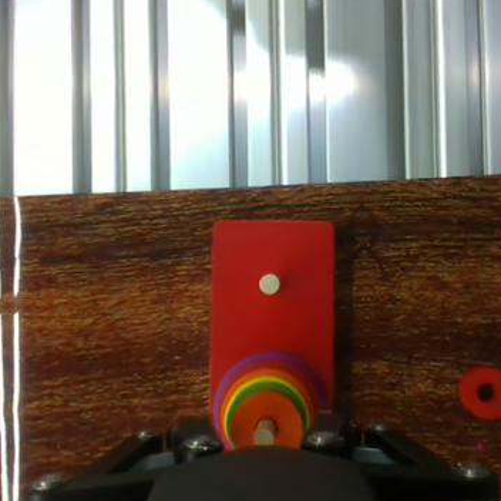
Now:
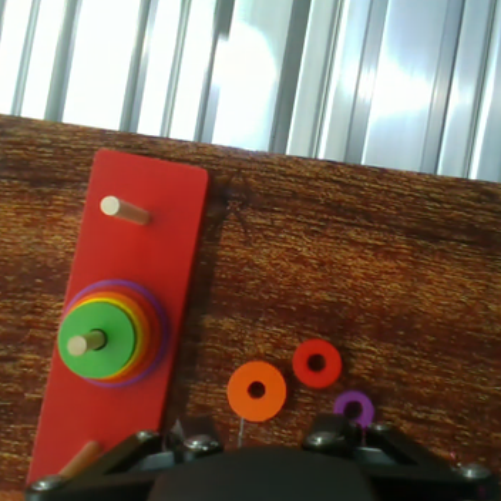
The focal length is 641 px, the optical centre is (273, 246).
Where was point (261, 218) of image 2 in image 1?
[394, 250]
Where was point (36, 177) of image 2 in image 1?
[155, 250]
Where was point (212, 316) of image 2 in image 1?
[364, 362]
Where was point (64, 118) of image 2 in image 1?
[171, 185]
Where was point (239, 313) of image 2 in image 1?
[391, 354]
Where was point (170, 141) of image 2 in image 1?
[284, 188]
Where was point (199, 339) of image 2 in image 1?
[355, 388]
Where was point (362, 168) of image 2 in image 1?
[490, 178]
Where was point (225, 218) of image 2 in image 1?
[357, 257]
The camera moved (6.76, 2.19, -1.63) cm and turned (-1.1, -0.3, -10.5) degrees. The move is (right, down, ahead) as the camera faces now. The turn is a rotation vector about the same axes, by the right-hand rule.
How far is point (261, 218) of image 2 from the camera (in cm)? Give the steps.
In image 1: (394, 250)
Lens distortion: small
Without the rotation = (394, 250) rotated by (1.1, 0.3, 10.5) degrees = (396, 260)
Parallax in x = 396 − 261 = 135 px
Pixels from centre = 396 − 273 = 123 px
Depth = (focal length × move right − pixels from centre × move ahead) / parallax = (641 × 6.76 − 123 × (-1.63)) / 135 = (4333.16 − (-200.49)) / 135 = 4533.65 / 135 = 33.6 cm
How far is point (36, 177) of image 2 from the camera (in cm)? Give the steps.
In image 1: (155, 250)
Lens distortion: small
Without the rotation = (155, 250) rotated by (1.1, 0.3, 10.5) degrees = (161, 217)
Parallax in x = 161 − 36 = 125 px
Pixels from centre = 161 − 273 = -112 px
Depth = (focal length × move right − pixels from centre × move ahead) / parallax = (641 × 6.76 − (-112) × (-1.63)) / 125 = (4333.16 − 182.56) / 125 = 4150.6 / 125 = 33.2 cm
